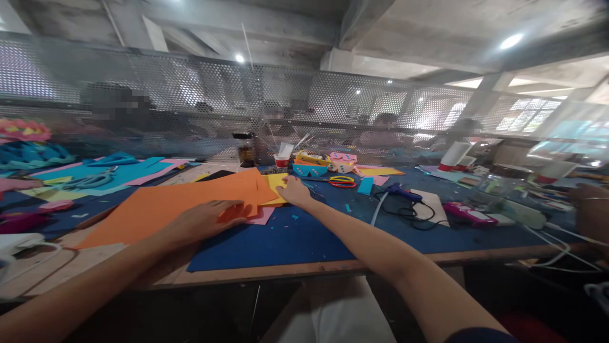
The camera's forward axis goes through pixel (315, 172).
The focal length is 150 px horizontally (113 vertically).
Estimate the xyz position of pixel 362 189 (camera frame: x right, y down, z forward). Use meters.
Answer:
(0.168, 0.081, 0.534)

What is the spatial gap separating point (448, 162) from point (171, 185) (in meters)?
1.20

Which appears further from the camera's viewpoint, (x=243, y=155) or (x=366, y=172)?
(x=366, y=172)

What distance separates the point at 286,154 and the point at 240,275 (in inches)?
20.42

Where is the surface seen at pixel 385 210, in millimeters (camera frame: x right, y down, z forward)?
(198, 145, 424)

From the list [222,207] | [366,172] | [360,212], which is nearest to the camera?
[222,207]

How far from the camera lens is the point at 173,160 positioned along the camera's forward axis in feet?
2.00

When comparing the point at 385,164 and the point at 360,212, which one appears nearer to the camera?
the point at 360,212

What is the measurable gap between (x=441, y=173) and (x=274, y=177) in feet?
2.76

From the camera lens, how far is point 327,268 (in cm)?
25.5

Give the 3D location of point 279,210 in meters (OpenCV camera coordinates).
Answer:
(-0.094, 0.131, 0.387)

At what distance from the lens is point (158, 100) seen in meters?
0.69

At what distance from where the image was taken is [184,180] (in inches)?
20.37

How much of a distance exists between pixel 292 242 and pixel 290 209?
11.2 cm

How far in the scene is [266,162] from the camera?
733 mm

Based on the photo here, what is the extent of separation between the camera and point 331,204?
17.09 inches

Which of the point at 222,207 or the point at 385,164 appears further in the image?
the point at 385,164

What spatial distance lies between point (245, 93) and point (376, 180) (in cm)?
68.4

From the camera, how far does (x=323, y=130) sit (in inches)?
59.66

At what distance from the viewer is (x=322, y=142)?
126.1 cm

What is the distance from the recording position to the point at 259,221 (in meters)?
0.34

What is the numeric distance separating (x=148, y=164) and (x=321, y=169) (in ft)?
2.21

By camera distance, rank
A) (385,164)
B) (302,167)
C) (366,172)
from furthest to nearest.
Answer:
1. (385,164)
2. (366,172)
3. (302,167)
